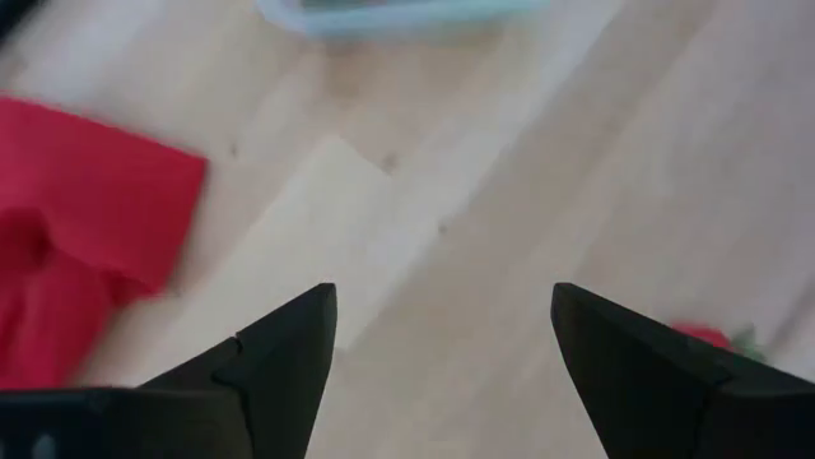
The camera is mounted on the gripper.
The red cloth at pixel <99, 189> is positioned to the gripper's left.
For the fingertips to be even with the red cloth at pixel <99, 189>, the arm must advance 11 cm.
